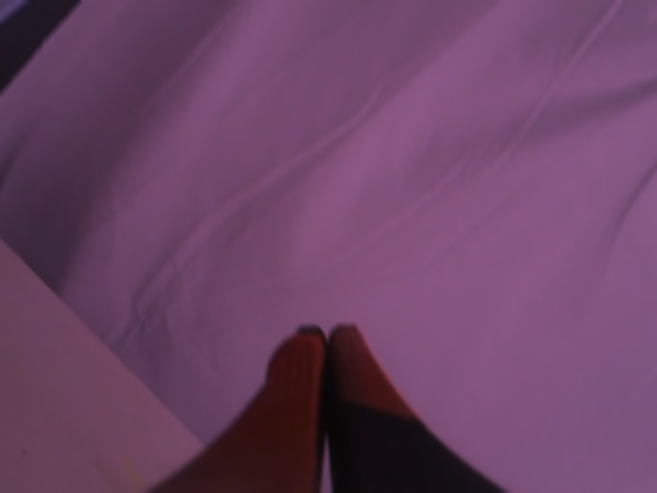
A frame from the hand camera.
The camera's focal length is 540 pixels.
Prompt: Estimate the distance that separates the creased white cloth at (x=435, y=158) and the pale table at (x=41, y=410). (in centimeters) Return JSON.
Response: {"result_cm": 61.8}

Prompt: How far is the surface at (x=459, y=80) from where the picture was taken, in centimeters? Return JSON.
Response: {"result_cm": 84.1}

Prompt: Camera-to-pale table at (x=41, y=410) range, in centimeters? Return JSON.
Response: {"result_cm": 53.4}

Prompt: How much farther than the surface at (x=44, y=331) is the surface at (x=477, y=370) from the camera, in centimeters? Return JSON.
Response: {"result_cm": 25.6}

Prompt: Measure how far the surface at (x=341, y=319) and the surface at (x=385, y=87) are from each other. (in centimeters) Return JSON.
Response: {"result_cm": 36.6}

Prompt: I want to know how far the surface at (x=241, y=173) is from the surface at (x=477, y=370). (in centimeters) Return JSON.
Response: {"result_cm": 47.8}

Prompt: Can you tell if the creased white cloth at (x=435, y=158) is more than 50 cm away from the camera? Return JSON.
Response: {"result": true}

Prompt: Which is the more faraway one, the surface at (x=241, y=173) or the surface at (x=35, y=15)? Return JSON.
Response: {"result": "surface at (x=35, y=15)"}

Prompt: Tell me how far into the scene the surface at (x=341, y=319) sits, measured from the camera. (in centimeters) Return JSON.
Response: {"result_cm": 84.1}

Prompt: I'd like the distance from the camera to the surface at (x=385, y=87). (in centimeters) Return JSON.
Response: {"result_cm": 82.3}

